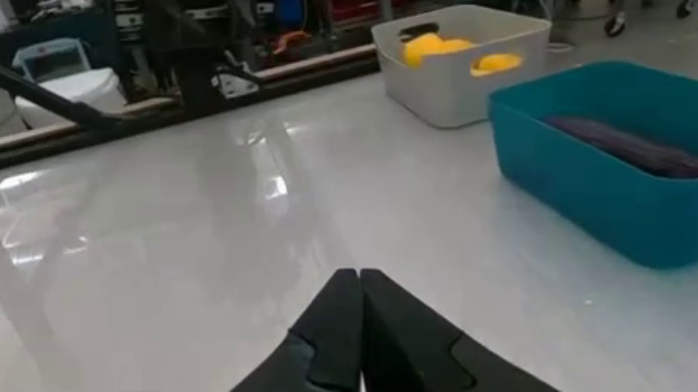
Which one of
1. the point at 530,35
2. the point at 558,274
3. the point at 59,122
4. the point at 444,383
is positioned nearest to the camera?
the point at 444,383

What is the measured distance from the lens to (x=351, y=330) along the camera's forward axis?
75mm

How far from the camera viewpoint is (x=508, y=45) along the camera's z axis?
19.80 inches

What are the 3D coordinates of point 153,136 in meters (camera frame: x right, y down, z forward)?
(-0.275, -0.084, 0.687)

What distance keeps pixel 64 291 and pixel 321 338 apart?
0.385m

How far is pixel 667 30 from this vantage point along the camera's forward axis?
138.77 inches

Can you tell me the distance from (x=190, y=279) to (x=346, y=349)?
329 mm

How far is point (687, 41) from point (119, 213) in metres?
3.787

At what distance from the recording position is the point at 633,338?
0.889ft

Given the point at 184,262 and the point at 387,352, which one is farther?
the point at 184,262

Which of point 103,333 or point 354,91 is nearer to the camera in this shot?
point 103,333

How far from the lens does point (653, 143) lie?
14.92 inches

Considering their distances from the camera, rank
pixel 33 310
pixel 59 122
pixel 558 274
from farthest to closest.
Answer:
pixel 59 122, pixel 33 310, pixel 558 274

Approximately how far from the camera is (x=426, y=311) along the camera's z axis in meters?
0.083

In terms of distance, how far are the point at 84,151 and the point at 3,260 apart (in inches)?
10.59

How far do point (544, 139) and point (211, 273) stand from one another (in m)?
0.258

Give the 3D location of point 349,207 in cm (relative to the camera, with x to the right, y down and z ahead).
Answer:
(0.0, 1.0, 42.9)

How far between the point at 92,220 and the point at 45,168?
22.3 centimetres

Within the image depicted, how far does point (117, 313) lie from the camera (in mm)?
349

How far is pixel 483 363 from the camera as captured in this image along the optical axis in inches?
2.62

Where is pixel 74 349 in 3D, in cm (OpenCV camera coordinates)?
(-18.4, 10.3, 32.2)

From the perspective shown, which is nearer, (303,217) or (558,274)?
(558,274)

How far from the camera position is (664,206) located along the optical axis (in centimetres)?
28.1
